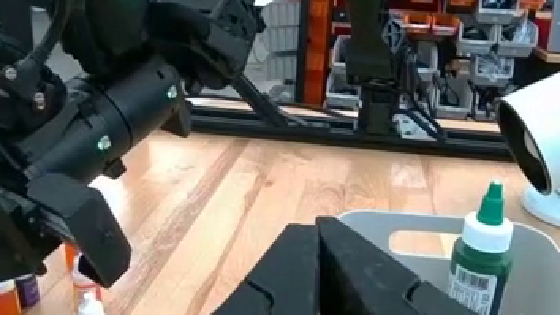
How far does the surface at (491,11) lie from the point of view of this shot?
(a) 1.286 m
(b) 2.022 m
b

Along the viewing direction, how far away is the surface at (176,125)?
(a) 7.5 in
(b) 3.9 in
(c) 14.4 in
c

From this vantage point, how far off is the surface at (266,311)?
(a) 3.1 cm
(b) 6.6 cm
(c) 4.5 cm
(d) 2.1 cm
b

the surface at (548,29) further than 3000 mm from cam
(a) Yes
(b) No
b

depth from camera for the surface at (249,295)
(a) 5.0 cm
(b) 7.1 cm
b

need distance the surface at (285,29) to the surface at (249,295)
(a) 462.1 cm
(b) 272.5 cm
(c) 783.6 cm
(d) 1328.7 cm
b

